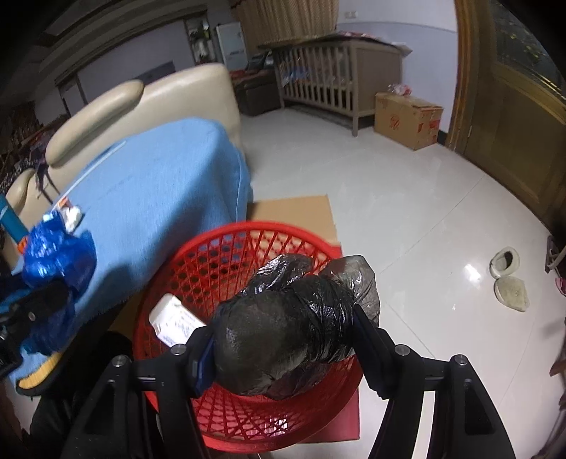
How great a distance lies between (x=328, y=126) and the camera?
1.778 metres

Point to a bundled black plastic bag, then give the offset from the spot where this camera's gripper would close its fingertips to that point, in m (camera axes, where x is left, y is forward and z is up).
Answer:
(287, 328), offset (0.001, -0.041, 0.003)

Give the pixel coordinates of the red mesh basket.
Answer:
(248, 230)

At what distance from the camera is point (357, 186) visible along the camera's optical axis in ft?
3.864

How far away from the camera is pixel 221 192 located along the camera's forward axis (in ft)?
0.995

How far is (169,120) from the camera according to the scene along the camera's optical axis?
2.206 ft

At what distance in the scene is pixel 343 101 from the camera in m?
1.473

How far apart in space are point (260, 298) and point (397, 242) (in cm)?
95.4

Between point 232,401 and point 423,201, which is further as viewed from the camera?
point 423,201

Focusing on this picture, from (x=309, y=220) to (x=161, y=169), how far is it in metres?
0.290

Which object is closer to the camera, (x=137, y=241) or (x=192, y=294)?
(x=137, y=241)

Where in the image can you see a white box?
[173,318]

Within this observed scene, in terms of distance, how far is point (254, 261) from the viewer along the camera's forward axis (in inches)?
11.22

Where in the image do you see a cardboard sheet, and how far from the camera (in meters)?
(294,212), 0.437 meters

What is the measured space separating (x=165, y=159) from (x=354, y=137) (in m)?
1.675

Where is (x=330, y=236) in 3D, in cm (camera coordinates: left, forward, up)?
(-8.3, 39.9, 2.4)

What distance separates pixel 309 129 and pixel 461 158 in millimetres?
1429

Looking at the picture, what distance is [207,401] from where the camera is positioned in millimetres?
194

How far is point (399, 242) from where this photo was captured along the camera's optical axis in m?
0.899

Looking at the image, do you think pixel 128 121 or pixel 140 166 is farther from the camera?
pixel 128 121

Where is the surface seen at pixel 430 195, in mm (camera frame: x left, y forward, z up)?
(-857, 1065, 320)
